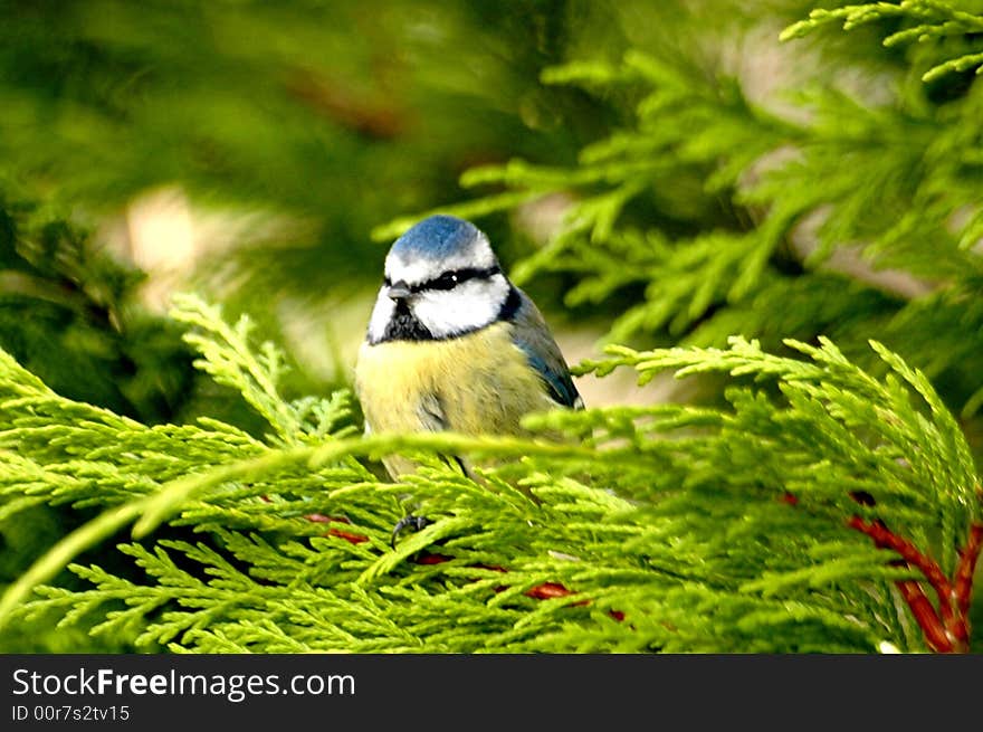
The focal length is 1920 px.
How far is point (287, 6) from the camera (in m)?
0.541
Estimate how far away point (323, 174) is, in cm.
53.7
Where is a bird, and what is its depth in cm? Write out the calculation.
Position in the image: (454, 342)
Edges: (420, 221), (471, 476)
Span in pixels = √((471 − 420)² + (476 − 221)²) = 260 px
Actual span ≈ 6.6 cm
Depth = focal length × actual span ÷ span in pixels = 1920 × 6.6 ÷ 260 = 48.7 cm
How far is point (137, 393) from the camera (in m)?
0.455
